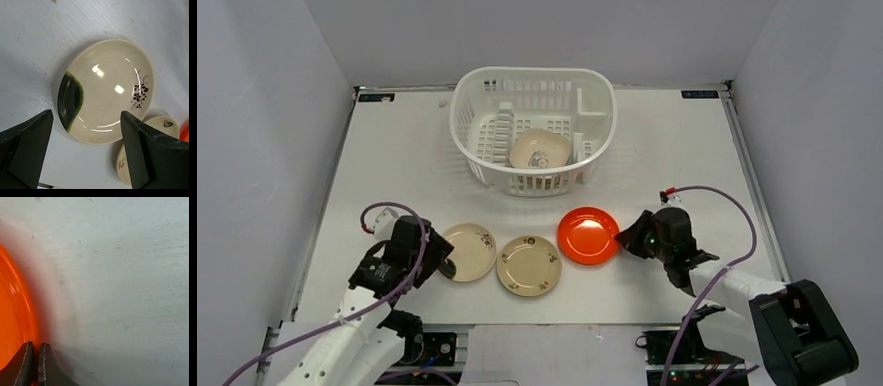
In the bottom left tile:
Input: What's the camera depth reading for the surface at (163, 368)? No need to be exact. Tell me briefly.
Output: 124mm.
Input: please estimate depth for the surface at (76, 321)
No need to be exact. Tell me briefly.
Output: Looks like 143mm.
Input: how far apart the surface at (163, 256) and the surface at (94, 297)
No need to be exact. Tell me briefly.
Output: Roughly 36mm.
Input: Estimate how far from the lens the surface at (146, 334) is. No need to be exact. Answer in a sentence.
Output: The camera is 127mm from the surface at (146, 334).
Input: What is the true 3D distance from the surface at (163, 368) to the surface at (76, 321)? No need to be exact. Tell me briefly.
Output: Close to 47mm.
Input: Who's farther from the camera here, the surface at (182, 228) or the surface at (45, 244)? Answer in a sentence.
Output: The more distant is the surface at (45, 244).
